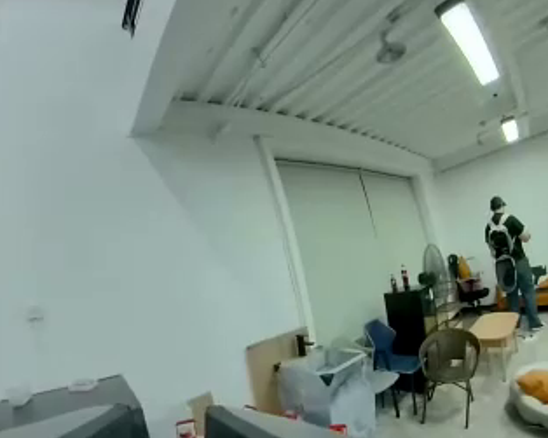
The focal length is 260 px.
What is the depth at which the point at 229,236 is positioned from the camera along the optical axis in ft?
6.134

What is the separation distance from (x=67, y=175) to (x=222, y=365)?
156.8 cm

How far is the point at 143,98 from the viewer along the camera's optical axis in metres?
1.384

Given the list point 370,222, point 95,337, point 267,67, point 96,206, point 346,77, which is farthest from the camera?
point 370,222

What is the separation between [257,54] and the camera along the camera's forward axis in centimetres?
172.1

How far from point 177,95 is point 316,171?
5.747 feet

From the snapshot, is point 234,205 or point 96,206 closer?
point 96,206

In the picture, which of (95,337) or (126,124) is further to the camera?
(126,124)

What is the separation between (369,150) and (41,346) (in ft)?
13.044

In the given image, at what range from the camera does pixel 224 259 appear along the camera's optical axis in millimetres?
1781

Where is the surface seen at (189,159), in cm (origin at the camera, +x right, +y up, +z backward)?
(-58.3, 44.5, -186.4)

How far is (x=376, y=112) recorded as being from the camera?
9.739ft

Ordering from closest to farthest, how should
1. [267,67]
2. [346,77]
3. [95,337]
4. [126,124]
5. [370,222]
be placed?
[95,337]
[126,124]
[267,67]
[346,77]
[370,222]

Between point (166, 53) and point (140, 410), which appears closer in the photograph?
point (140, 410)

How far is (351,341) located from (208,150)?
228.8 centimetres

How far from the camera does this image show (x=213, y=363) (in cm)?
148.8

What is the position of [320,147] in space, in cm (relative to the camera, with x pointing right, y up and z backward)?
(49.7, 74.7, -294.7)

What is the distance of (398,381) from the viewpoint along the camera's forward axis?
234.2cm

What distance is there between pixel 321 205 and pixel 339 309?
1.082 metres

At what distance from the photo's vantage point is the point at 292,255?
2.174 m

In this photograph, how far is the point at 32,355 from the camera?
833mm

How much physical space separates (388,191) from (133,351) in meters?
4.057

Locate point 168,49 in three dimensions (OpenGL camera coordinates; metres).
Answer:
(-0.438, 0.843, -1.150)
